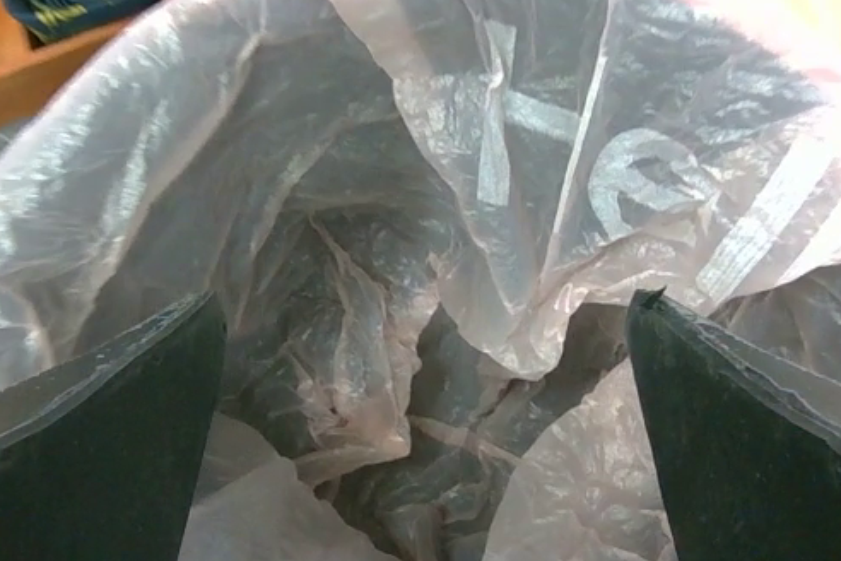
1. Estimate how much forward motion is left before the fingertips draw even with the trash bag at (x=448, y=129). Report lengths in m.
Approx. 0.074 metres
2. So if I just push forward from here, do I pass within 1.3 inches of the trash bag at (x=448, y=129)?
Yes
